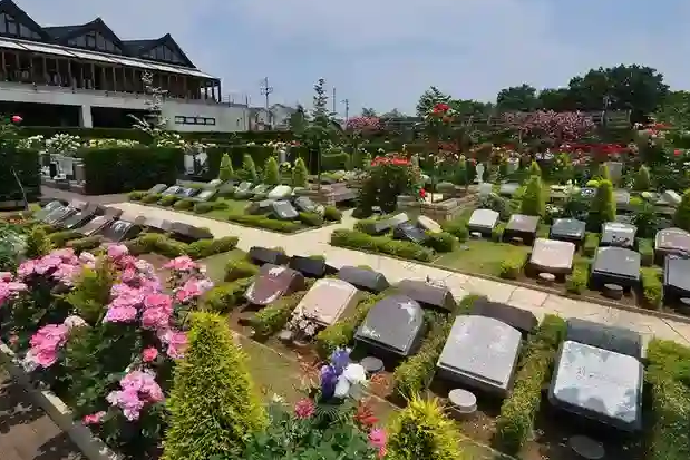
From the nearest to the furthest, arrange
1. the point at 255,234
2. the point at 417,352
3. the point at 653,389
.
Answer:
the point at 653,389 → the point at 417,352 → the point at 255,234

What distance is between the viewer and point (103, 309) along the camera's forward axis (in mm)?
4094

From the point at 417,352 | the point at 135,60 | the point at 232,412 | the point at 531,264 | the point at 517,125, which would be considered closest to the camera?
the point at 232,412

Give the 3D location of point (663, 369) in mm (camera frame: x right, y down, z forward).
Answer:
(3217, 1397, 4560)

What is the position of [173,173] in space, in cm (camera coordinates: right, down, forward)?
(-828, -277, 2119)

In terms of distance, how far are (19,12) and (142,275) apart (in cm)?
4339

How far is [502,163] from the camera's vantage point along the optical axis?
822 inches

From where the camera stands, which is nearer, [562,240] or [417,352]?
[417,352]

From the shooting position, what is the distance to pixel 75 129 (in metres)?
30.5

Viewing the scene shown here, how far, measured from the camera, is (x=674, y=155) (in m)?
17.1

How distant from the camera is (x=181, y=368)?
2959 millimetres

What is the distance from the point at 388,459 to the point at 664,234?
892 cm

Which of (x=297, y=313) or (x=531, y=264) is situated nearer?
(x=297, y=313)

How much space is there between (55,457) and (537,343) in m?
4.76

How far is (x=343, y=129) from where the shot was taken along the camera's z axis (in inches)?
1146

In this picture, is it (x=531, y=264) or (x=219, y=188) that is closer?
(x=531, y=264)

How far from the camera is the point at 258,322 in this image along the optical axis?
5.90 meters

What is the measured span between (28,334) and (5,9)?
139 feet

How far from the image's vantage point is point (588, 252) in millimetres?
9331

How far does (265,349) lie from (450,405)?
2.39m

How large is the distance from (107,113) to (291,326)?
42296 mm

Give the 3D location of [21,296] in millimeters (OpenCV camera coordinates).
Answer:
(-3554, 727, 4910)

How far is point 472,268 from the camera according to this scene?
28.4 ft
